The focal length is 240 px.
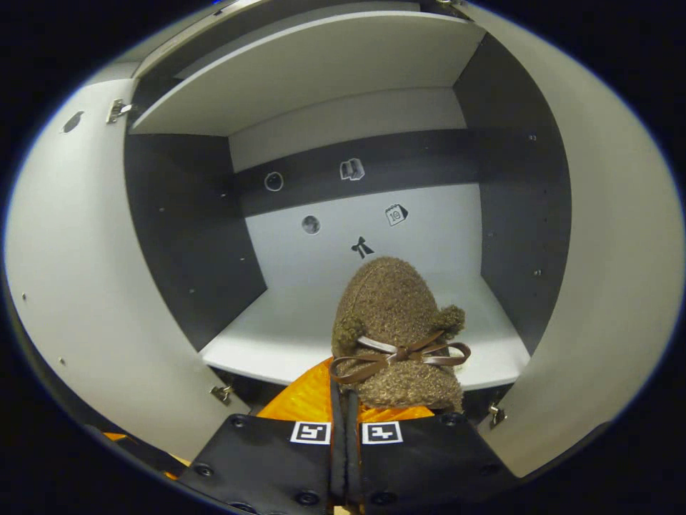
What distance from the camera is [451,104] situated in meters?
0.293

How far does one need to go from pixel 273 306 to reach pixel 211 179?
32.8 centimetres

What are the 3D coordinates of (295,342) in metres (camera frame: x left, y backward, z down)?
(0.071, -0.312, 0.143)

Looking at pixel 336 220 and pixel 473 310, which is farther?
pixel 336 220

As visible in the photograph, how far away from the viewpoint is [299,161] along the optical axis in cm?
41.4

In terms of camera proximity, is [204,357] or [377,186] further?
[377,186]

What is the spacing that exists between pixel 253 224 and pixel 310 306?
0.250 metres

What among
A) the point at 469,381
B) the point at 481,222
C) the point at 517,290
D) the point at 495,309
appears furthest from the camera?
the point at 481,222

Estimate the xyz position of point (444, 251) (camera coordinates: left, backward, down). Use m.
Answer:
(-0.198, -0.415, -0.014)

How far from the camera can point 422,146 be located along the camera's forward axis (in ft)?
1.145

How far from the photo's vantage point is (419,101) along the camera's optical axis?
0.309m

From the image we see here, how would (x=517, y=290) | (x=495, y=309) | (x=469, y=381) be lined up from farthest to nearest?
(x=495, y=309), (x=517, y=290), (x=469, y=381)

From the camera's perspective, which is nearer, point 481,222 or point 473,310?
point 473,310

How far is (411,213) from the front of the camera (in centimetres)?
40.4

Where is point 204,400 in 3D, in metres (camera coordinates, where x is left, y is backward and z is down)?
(0.234, -0.255, 0.269)

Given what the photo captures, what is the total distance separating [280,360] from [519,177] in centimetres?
39.5

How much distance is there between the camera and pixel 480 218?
37.0 centimetres

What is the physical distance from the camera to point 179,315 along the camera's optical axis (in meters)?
0.278

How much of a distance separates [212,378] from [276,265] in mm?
319

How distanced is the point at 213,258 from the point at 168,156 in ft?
0.777

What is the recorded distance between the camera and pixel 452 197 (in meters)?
0.372

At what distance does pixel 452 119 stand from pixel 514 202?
9.04 inches

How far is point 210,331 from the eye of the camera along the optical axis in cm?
33.6
